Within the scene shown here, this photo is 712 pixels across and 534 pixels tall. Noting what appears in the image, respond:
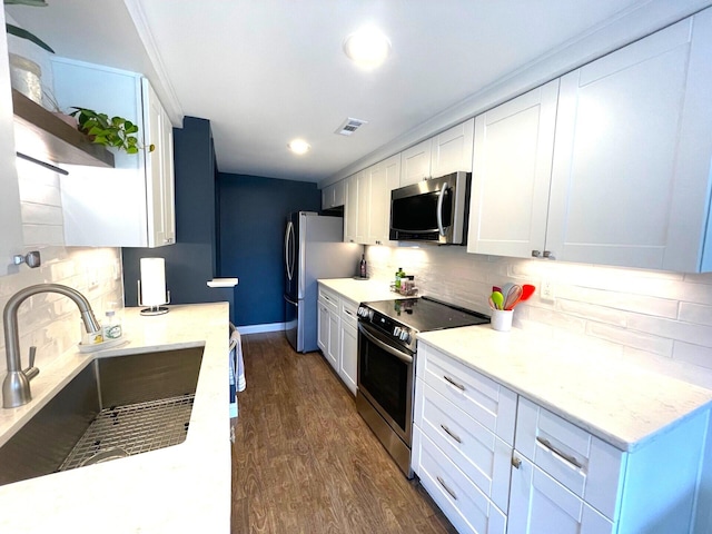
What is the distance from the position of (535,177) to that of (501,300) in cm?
73

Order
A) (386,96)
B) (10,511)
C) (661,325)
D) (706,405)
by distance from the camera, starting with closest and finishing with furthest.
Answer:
(10,511) < (706,405) < (661,325) < (386,96)

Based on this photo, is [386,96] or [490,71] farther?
[386,96]

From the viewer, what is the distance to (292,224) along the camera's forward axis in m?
3.64

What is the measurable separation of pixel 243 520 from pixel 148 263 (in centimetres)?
158

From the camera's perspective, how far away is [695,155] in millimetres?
965

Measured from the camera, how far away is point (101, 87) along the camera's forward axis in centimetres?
134

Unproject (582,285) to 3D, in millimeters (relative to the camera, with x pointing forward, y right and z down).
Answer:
(1502, 1172, 95)

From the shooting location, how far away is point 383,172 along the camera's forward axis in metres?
2.77

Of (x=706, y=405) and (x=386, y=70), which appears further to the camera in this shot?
(x=386, y=70)

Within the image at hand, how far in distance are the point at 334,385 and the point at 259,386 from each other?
0.74 m

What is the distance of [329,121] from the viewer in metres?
2.14

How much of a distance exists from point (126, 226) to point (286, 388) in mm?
2048

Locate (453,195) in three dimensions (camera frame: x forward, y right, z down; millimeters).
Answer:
(1838, 616, -454)

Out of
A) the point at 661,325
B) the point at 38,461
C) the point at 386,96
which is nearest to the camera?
the point at 38,461

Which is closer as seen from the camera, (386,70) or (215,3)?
(215,3)

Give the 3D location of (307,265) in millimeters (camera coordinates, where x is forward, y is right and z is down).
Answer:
(3537, -590, -20)

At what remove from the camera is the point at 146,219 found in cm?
147

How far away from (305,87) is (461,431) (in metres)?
2.01

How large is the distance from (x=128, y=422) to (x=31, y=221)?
2.93 ft

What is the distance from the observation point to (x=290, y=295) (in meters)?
3.88

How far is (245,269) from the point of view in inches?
168

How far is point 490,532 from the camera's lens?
4.16 feet
